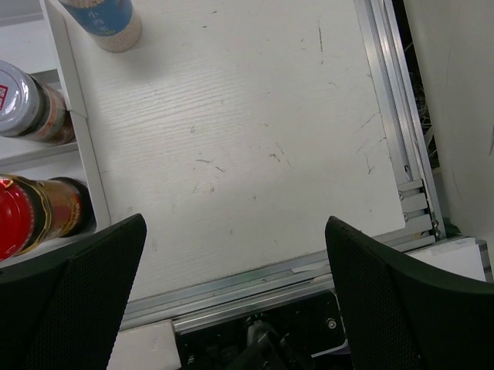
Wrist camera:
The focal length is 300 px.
To be in line with the metal rail at pixel <386, 116>, the fingertips should slide 18.7 centimeters to the right.
The image puts the metal rail at pixel <386, 116> at a depth of 39.5 centimeters.
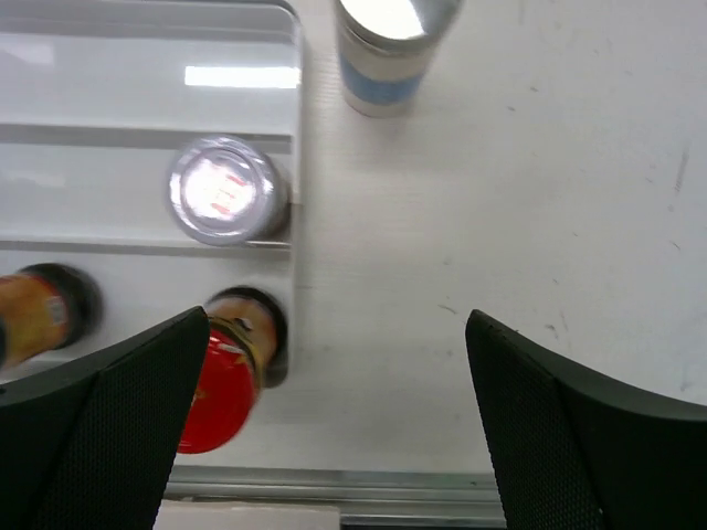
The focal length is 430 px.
To be in line with the tall white-and-blue bottle at pixel <387, 50>, the fingertips should slide 2.0 centimeters to the right.
The image puts the metal rail at pixel <331, 486> at a depth of 36.8 centimeters.
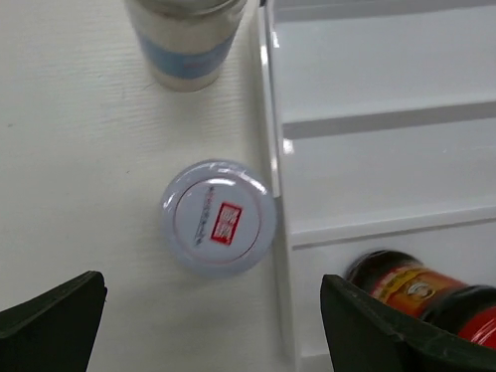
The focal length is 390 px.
To be in line with the tall white-and-blue bottle at pixel <187, 36>, the fingertips should slide 1.1 centimeters to the left.
The image puts the tall white-and-blue bottle at pixel <187, 36> at a depth of 16.5 centimeters.
